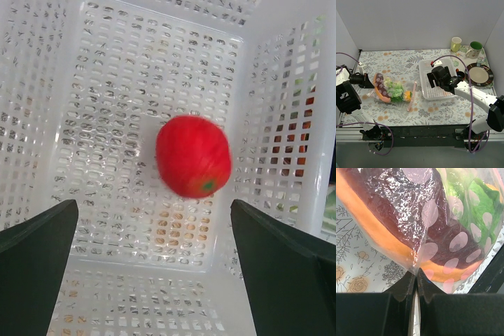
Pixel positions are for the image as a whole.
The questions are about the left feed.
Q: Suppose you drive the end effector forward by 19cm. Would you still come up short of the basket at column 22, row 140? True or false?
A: false
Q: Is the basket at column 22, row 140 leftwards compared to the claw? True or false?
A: true
